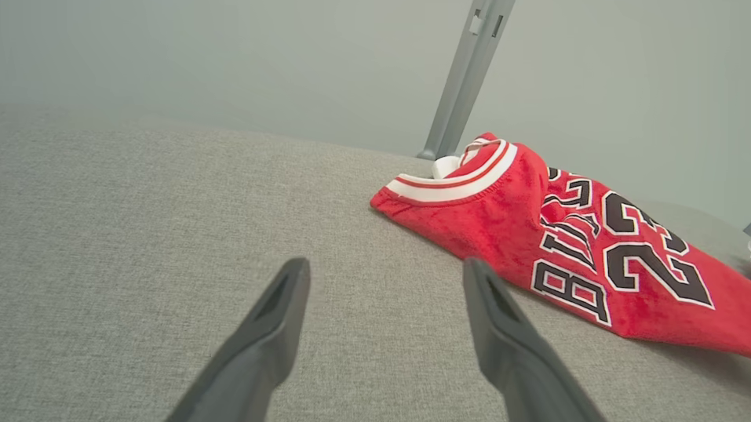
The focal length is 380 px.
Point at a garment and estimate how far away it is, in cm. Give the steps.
Pixel: (515, 212)
Endpoints: (610, 329), (661, 225)
Size in the image = √((661 - 610)² + (329 - 225)²) = 116 px
Physical size ≈ 9.0 cm
Depth = focal length · physical size / size in the image = 380 · 9.0 / 116 = 29.5 cm
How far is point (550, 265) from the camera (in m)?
0.283
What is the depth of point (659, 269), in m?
0.273
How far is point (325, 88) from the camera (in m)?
0.659
